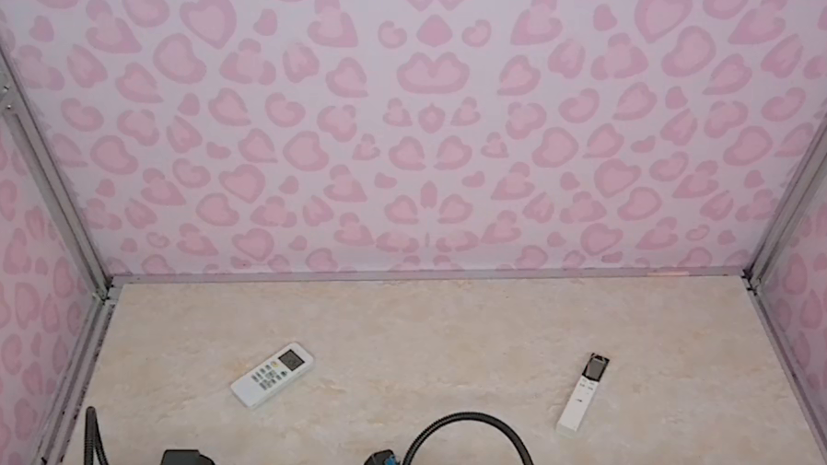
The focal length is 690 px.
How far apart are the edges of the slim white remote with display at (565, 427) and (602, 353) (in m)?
0.145
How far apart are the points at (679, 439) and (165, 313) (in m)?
0.856
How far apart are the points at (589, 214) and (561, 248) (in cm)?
8.1
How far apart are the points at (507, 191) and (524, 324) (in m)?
0.222
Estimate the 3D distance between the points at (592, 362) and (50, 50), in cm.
90.5
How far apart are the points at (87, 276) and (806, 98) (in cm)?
118.9
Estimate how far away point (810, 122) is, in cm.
104.8
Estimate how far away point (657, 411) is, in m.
1.052
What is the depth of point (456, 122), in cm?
104.1
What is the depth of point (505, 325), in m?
1.159
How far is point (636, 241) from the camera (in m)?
1.226
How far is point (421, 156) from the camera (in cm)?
108.2
